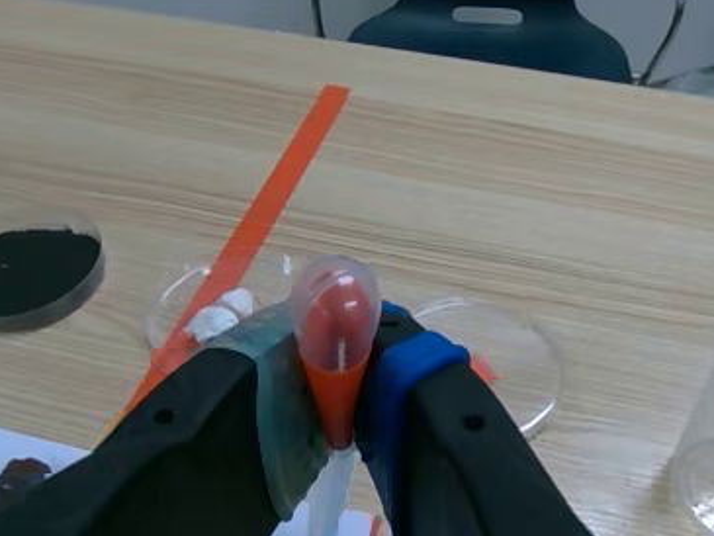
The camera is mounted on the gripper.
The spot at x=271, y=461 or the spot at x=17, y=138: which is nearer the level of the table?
spot at x=17, y=138

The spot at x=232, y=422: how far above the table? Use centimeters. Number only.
23.1

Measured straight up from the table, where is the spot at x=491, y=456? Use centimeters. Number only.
23.9

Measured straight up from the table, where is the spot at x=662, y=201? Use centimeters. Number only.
0.0

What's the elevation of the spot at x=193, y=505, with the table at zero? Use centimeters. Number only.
23.1

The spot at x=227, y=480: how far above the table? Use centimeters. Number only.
22.6

